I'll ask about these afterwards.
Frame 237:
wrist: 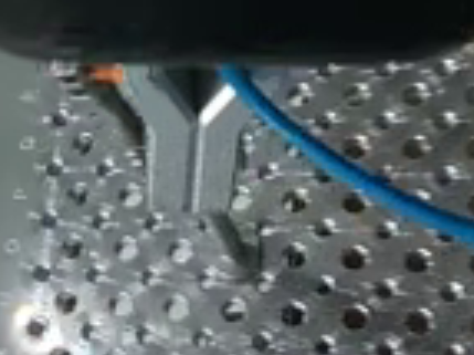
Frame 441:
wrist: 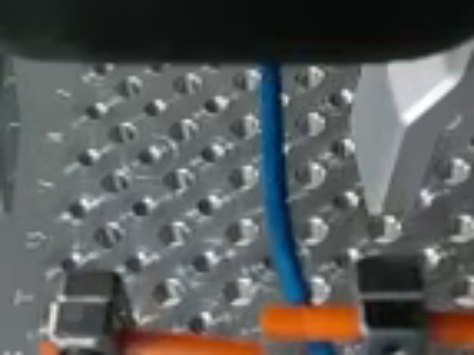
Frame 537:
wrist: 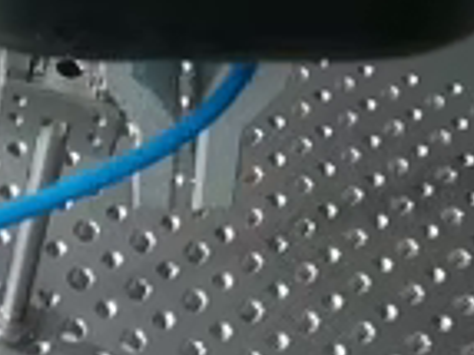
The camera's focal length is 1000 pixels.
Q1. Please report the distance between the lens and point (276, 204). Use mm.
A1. 381mm

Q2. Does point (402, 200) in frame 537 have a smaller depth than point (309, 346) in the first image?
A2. No

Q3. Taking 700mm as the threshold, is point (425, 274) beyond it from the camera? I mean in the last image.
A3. No

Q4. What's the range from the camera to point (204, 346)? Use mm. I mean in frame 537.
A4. 333mm

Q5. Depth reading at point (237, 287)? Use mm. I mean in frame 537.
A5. 350mm

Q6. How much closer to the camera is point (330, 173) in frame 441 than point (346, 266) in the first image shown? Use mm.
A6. 47mm

